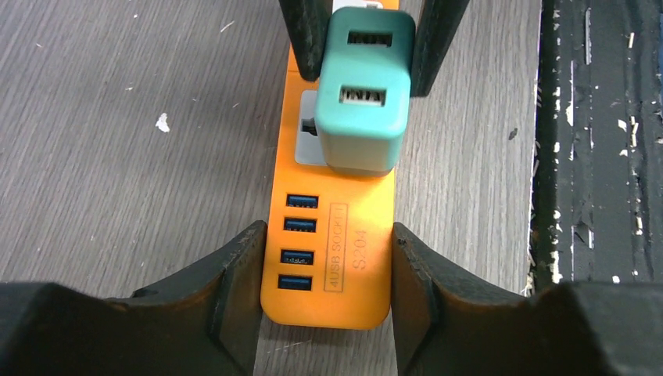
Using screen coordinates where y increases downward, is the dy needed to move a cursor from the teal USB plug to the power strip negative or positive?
Positive
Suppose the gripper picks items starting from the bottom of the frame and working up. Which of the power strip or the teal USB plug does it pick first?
The power strip
